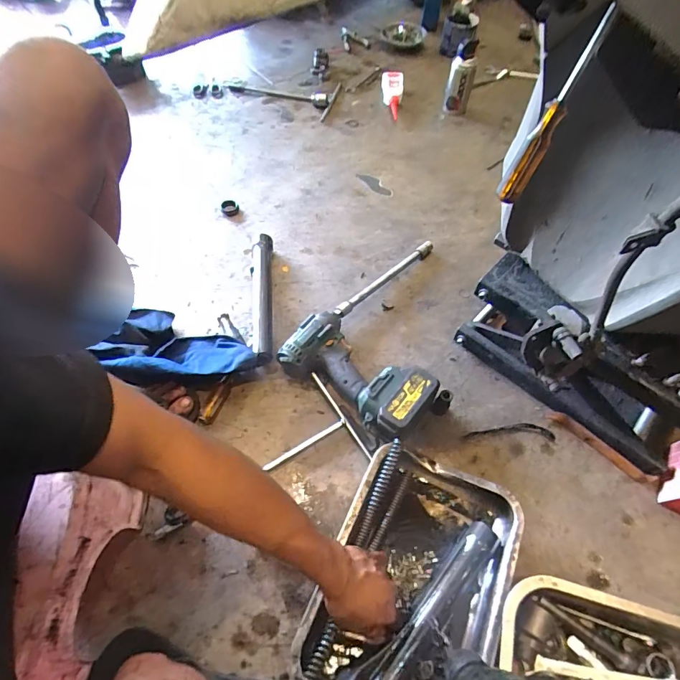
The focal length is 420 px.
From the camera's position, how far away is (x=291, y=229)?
92.7cm

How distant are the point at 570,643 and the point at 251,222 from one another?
0.912 metres

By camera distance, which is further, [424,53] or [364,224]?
[424,53]

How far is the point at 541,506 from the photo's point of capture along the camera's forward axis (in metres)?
0.634

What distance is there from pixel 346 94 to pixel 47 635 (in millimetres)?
1306

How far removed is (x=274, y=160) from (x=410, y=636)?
102.0 cm

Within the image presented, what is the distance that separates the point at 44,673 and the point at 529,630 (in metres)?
0.541

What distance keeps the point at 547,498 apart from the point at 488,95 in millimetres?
1150

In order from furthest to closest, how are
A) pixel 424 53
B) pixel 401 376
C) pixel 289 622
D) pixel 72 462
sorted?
pixel 424 53
pixel 401 376
pixel 289 622
pixel 72 462

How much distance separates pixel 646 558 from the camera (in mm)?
602

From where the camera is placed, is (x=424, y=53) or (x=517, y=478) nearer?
(x=517, y=478)

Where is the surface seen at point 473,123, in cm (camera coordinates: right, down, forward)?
(37.5, -61.2, 118.0)

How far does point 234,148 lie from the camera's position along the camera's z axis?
106.2 centimetres

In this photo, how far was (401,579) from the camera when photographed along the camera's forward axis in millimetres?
564

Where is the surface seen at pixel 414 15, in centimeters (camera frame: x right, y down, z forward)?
(27.1, -117.4, 151.4)

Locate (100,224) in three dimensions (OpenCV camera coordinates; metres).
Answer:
(-0.236, -0.113, 0.411)

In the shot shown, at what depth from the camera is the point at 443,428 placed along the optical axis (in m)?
0.700

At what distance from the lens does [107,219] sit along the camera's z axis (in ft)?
1.353

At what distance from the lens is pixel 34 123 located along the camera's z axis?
1.060 ft

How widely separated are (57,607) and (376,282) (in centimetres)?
66.5

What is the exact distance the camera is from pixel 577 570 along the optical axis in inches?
23.16

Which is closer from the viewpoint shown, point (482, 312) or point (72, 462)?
point (72, 462)

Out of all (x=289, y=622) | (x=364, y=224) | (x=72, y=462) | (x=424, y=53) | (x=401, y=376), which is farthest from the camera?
(x=424, y=53)
